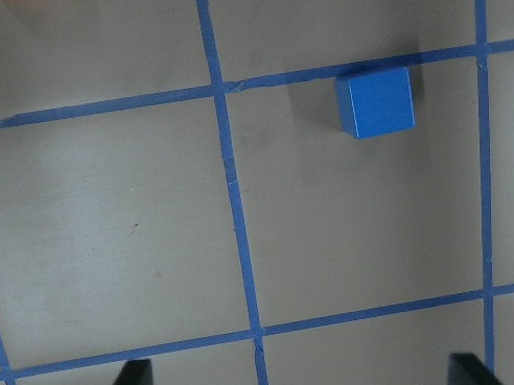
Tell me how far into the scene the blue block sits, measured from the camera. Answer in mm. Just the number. 382
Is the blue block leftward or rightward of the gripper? right
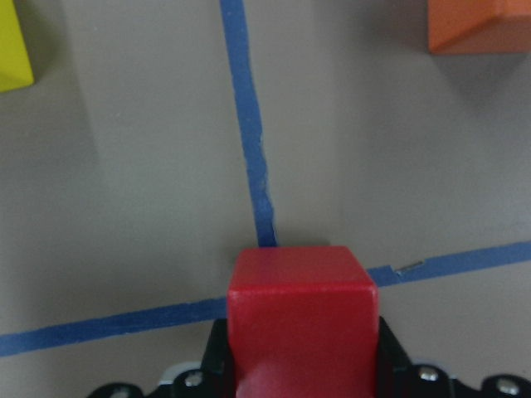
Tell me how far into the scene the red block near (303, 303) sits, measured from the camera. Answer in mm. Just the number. 124
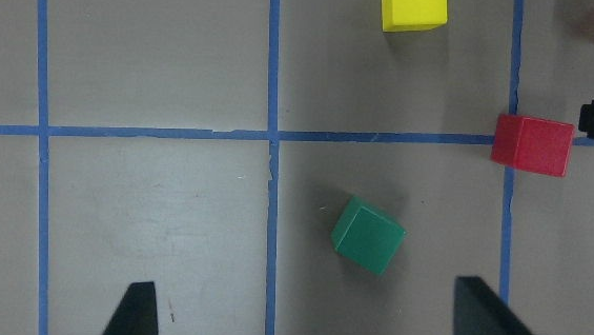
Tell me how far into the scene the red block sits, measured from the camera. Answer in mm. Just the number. 442
